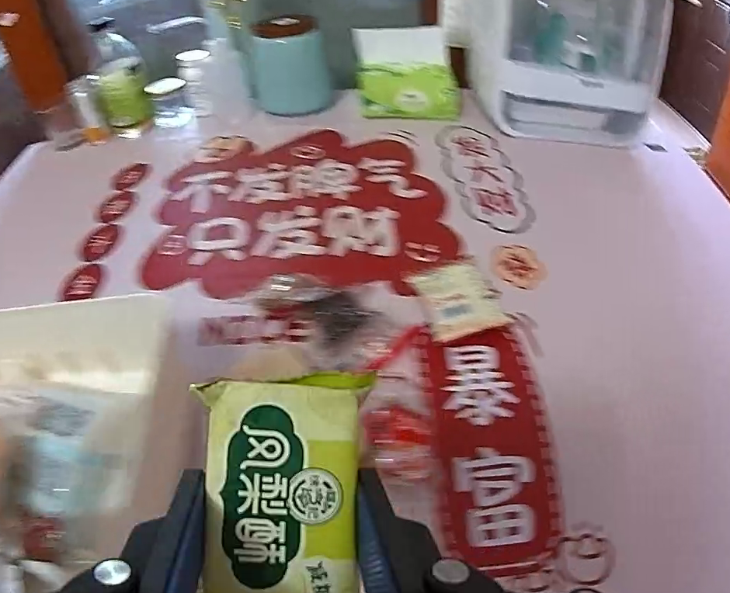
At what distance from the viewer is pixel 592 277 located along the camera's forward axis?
1.417 ft

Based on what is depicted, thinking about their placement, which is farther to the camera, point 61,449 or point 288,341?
point 288,341

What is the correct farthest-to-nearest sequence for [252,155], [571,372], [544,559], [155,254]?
[252,155], [155,254], [571,372], [544,559]

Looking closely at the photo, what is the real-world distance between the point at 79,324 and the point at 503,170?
0.484 metres

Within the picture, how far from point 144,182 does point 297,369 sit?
375 millimetres

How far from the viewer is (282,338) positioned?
384 mm

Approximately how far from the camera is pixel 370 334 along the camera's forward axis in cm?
37.8

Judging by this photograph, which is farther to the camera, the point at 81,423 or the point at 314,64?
the point at 314,64

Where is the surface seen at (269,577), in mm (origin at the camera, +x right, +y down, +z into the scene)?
(-19, 61, 89)

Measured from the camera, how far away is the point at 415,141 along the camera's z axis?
59.2 cm

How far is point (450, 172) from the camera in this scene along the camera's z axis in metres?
0.542

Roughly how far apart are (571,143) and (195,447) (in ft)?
1.990

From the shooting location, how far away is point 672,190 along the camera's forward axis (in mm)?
548

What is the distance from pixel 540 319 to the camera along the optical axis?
0.397 metres

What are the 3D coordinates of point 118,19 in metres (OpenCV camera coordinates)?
(-0.362, -0.462, 0.593)

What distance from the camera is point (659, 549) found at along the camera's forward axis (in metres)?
0.260

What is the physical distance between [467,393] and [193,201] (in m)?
0.369
